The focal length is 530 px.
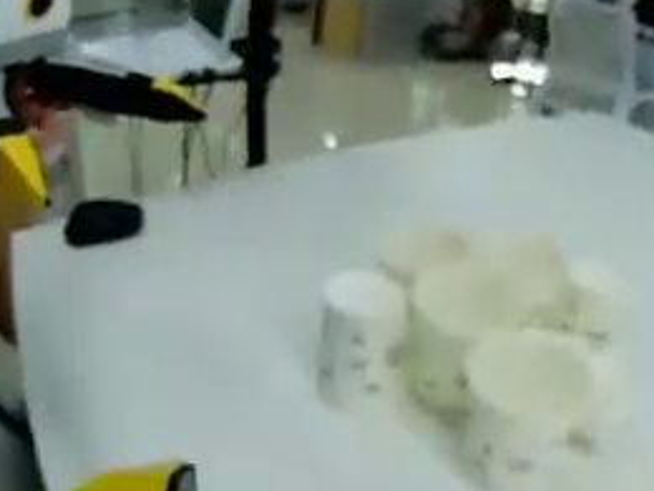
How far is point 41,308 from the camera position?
460 mm

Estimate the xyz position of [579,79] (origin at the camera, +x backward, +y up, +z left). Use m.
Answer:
(-2.003, 0.721, -1.040)

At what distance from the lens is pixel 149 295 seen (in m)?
0.479

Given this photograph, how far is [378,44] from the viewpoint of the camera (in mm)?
5085

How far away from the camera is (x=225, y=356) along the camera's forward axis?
411mm

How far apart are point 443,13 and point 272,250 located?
533.1 cm

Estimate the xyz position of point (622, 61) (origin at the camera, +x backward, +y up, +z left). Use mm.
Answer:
(-1760, 737, -1112)

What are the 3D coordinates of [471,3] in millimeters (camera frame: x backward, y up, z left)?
(-5160, 2602, -1415)

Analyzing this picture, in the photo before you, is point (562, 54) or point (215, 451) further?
point (562, 54)

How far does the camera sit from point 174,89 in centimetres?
36.4

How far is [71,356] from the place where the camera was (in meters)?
0.406

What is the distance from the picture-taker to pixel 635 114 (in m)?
1.863

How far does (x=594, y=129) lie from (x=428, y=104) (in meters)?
3.101

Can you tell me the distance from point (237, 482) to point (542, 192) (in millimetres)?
561

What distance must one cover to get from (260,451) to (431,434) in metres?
0.115

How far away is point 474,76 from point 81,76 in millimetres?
5045

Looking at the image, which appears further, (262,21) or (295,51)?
(295,51)

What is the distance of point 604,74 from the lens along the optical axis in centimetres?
186.7

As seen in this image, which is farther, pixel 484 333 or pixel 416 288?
pixel 416 288

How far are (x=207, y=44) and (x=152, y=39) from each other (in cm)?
18.2

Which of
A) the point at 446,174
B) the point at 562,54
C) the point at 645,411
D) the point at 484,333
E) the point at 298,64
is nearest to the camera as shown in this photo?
the point at 484,333

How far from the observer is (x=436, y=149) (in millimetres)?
817

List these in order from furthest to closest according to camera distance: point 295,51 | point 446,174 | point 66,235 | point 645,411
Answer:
point 295,51, point 446,174, point 66,235, point 645,411
